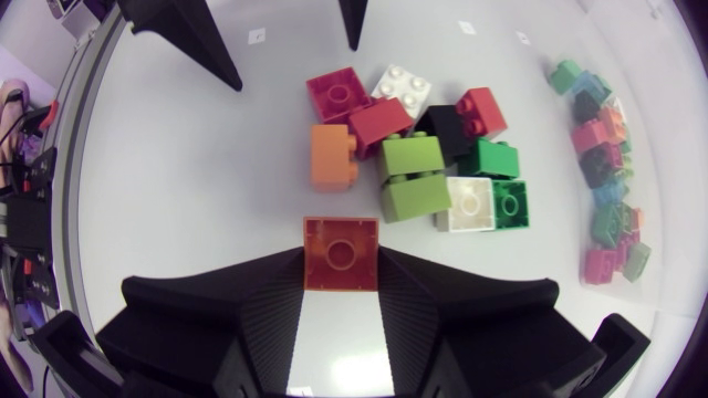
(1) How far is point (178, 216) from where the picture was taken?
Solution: 14.9 cm.
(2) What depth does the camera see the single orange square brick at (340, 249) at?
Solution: 10.2 cm.
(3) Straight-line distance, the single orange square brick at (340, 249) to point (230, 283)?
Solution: 5.6 cm.
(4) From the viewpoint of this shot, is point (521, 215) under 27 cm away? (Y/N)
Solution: Y.
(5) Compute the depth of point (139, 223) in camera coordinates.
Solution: 14.7 cm.
